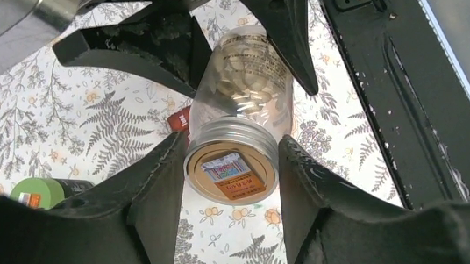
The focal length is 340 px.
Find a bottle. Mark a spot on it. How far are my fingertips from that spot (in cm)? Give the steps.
Where the fingertips would meet: pixel (230, 143), depth ≈ 14.9 cm
Bottle: pixel (240, 113), depth ≈ 14.8 cm
Forward = object depth - fingertip depth = 14.8 - 14.9 = -0.1 cm
Right of the fingertips ≈ 0.4 cm
Down from the fingertips ≈ -1.3 cm
Total distance = sqrt(forward^2 + right^2 + down^2) = sqrt((-0.1)^2 + 0.4^2 + (-1.3)^2) = 1.4 cm
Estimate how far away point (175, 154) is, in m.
0.120
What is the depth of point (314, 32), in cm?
48.2
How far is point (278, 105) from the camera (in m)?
0.161
